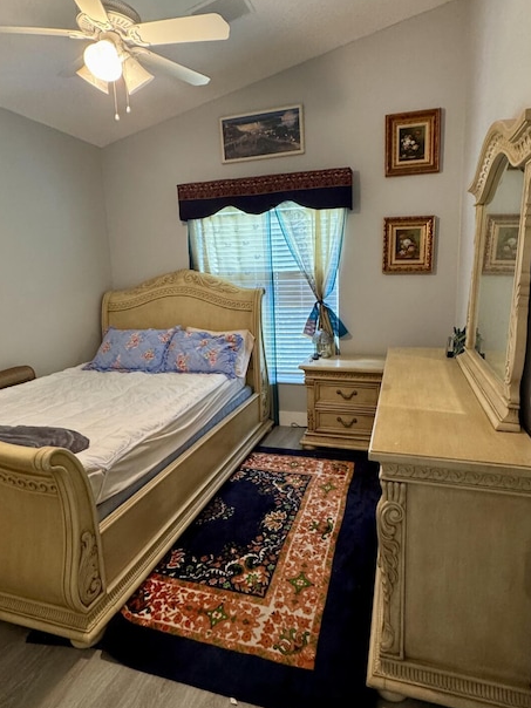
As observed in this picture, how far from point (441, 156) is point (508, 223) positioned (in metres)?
1.56

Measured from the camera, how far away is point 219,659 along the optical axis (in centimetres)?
153

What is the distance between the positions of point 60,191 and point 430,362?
3.08 m

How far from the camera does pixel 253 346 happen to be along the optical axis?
3221 millimetres

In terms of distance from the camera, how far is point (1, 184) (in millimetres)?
2790

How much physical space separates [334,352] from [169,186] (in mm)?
2021

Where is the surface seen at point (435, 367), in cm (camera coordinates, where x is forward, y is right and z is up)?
(222, 97, -7)

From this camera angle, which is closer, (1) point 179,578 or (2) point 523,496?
(2) point 523,496

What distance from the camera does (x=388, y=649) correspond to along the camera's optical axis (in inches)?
52.7

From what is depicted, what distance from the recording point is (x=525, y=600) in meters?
1.17

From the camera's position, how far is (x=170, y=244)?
11.7ft

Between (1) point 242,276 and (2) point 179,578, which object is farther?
(1) point 242,276

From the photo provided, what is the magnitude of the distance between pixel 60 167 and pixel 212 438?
2.49 m

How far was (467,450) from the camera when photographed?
3.89 ft

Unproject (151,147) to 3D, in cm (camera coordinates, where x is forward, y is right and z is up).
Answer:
(345, -98, 181)

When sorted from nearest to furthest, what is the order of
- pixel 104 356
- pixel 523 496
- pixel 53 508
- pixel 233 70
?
pixel 523 496 → pixel 53 508 → pixel 233 70 → pixel 104 356

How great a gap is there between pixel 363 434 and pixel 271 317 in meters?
1.23

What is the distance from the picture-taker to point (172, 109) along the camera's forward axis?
3.22 metres

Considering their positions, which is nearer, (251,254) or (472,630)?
(472,630)

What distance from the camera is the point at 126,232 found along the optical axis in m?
3.70

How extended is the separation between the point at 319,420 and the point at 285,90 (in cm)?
254

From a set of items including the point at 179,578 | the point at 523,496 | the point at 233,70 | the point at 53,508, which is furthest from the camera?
the point at 233,70

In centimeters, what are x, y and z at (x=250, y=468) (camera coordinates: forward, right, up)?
(284, -9, -79)
